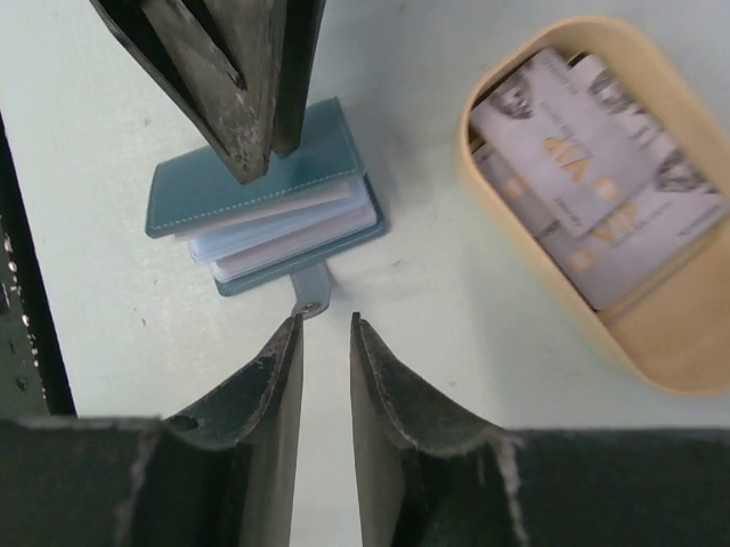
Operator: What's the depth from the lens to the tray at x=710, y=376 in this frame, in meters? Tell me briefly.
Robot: About 0.255 meters from the camera.
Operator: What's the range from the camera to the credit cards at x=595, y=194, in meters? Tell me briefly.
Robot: Maybe 0.259 meters.
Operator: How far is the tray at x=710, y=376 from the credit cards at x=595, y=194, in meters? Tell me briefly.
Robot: About 0.106 meters.
